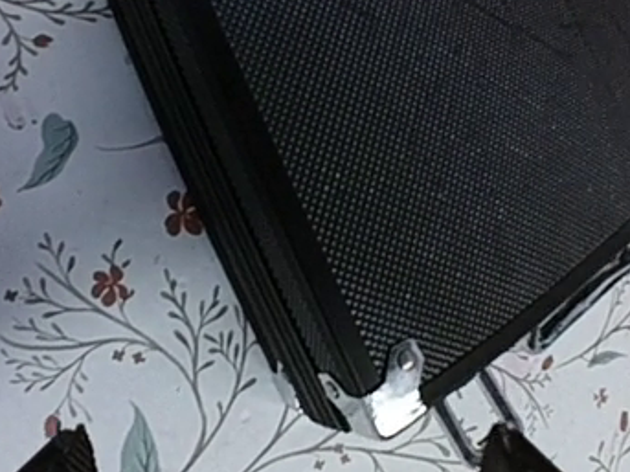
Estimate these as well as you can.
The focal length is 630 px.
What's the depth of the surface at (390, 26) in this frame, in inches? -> 7 inches from the camera.
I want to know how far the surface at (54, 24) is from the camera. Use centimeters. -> That's 19 centimeters.
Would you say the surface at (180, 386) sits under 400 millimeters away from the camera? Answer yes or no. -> Yes.
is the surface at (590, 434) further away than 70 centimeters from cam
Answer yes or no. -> No.
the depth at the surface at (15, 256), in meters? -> 0.18 meters or so.
